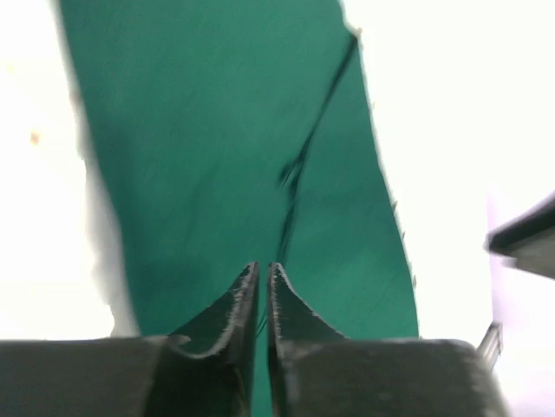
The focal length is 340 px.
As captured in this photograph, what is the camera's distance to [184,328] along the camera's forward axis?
0.266 feet

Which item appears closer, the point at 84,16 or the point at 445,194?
the point at 84,16

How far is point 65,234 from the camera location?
0.176 meters

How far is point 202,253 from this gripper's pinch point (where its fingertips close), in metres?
0.067

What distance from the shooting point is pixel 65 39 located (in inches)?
6.84

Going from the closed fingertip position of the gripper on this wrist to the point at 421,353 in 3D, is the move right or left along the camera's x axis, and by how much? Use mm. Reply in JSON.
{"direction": "right", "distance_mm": 22}

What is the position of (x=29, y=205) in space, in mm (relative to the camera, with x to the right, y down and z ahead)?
(-125, -3, 165)

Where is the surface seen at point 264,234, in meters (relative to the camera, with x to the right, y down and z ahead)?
(-0.013, 0.016, 0.238)

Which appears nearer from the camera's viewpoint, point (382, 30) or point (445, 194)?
point (382, 30)

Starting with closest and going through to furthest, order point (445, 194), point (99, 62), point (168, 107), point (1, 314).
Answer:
point (1, 314) < point (99, 62) < point (168, 107) < point (445, 194)

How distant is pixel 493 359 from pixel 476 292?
0.734 ft

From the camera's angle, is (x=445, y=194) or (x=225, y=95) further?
(x=445, y=194)

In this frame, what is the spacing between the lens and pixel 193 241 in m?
0.199

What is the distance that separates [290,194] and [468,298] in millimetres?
551

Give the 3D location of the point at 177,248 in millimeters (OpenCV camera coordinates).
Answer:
(-60, 21, 192)

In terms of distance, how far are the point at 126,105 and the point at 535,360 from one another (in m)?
0.957

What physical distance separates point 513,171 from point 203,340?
0.768m

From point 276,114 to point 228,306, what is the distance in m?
0.211

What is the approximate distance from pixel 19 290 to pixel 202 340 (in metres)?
0.145

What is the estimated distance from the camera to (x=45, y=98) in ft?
0.554

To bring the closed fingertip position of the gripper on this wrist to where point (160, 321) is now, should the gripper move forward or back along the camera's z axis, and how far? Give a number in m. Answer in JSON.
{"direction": "forward", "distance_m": 0.036}

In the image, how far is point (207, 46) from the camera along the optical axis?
229mm

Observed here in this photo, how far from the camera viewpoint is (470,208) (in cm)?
64.4

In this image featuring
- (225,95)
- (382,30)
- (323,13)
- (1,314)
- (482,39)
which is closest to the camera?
(1,314)

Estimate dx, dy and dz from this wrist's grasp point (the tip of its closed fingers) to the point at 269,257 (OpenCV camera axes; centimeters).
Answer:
(-0.2, 0.8, 8.8)

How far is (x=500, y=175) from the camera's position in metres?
0.682

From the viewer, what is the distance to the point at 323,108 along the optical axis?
12.56 inches
